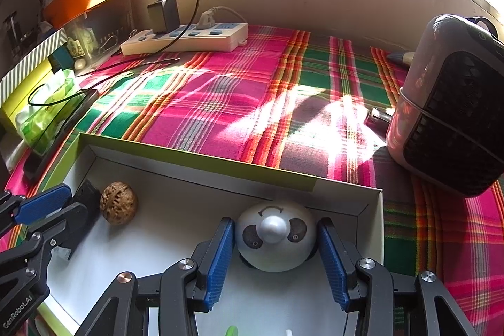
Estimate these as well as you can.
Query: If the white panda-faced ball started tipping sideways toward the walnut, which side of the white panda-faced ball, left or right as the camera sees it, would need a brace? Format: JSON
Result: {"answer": "left"}
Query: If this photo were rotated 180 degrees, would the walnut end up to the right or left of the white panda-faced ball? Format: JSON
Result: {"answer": "right"}
